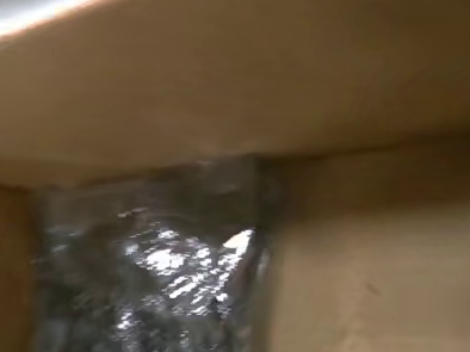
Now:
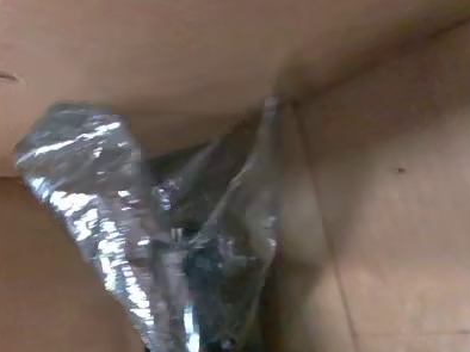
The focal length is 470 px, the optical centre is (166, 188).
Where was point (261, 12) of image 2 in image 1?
[203, 110]
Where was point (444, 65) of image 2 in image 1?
[321, 180]
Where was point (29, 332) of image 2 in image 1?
out of view
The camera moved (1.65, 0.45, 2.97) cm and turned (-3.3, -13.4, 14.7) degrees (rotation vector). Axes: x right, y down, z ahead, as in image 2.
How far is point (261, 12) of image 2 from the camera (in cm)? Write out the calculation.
Match in image 1: (203, 110)
Lens distortion: small
With the camera's turn undone = (203, 110) rotated by (3.3, 13.4, -14.7) degrees = (291, 56)
Shift in y = 56 - 12 = 44 px
Pixels from centre = 56 - 188 = -132 px
Depth = (focal length * move down - pixels from centre * move ahead) / shift = (470 * 0.45 - (-132) * 2.97) / 44 = (211.5 - (-392.04)) / 44 = 603.54 / 44 = 13.7 cm
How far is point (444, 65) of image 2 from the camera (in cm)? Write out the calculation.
Match in image 1: (321, 180)
Lens distortion: small
With the camera's turn undone = (321, 180) rotated by (3.3, 13.4, -14.7) degrees = (444, 92)
Shift in y = 92 - 65 = 27 px
Pixels from centre = 92 - 188 = -96 px
Depth = (focal length * move down - pixels from centre * move ahead) / shift = (470 * 0.45 - (-96) * 2.97) / 27 = (211.5 - (-285.12)) / 27 = 496.62 / 27 = 18.4 cm
